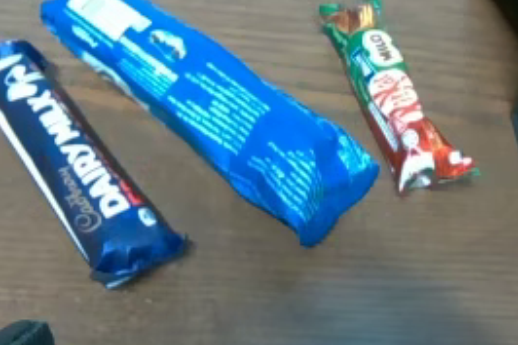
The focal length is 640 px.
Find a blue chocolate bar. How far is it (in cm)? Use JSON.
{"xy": [296, 168], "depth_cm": 25.5}
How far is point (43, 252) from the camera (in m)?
0.249
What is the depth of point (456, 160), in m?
0.281
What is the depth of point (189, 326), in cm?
23.6
